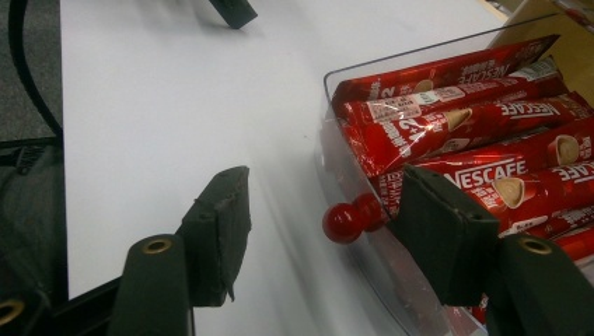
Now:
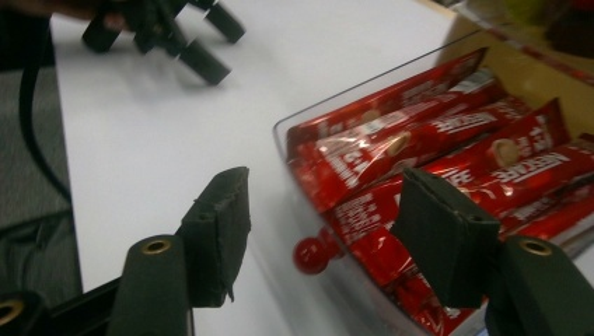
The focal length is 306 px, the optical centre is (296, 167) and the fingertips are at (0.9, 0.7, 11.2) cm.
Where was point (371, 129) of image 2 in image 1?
[426, 100]
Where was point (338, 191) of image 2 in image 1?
[387, 158]
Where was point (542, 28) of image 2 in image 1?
out of view
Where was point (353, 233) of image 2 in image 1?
[393, 206]
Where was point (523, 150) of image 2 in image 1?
[584, 151]
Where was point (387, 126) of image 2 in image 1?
[442, 100]
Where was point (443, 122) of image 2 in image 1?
[507, 106]
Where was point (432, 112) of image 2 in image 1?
[491, 94]
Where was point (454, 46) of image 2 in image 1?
[521, 28]
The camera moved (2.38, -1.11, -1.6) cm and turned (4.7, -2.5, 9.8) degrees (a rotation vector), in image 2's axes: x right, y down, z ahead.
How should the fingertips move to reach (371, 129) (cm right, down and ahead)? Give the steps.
In image 1: (426, 100)
Lens distortion: small
Without the rotation = (426, 100) rotated by (-4.7, 2.5, -9.8) degrees = (428, 103)
Disparity in x = 428 - 371 = 57 px
Pixels from centre = 428 - 296 = 132 px
Depth = (focal length * move right - pixels from centre * move ahead) / disparity = (306 * 2.38 - 132 * (-1.6)) / 57 = (728.28 - (-211.2)) / 57 = 939.48 / 57 = 16.5 cm
Right of the camera = (x - centre x) * depth / focal length = (371 - 296) * 16.5 / 306 = 4.0 cm
Down from the camera = (y - centre y) * depth / focal length = (129 - 167) * 16.5 / 306 = -2.0 cm
From the fingertips = (right, down, depth) - fingertips = (4.0, -2.0, 16.5) - (0.9, 0.7, 11.2) = (3.1, -2.7, 5.3) cm
If I closed now, would that point be between the fingertips? no
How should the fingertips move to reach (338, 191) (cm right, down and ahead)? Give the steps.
In image 1: (387, 158)
Lens distortion: small
Without the rotation = (387, 158) rotated by (-4.7, 2.5, -9.8) degrees = (401, 166)
Disparity in x = 401 - 338 = 63 px
Pixels from centre = 401 - 296 = 105 px
Depth = (focal length * move right - pixels from centre * move ahead) / disparity = (306 * 2.38 - 105 * (-1.6)) / 63 = (728.28 - (-168)) / 63 = 896.28 / 63 = 14.2 cm
Right of the camera = (x - centre x) * depth / focal length = (338 - 296) * 14.2 / 306 = 1.9 cm
Down from the camera = (y - centre y) * depth / focal length = (191 - 167) * 14.2 / 306 = 1.1 cm
From the fingertips = (right, down, depth) - fingertips = (1.9, 1.1, 14.2) - (0.9, 0.7, 11.2) = (1.0, 0.4, 3.0) cm
If I closed now, would that point be between the fingertips? no
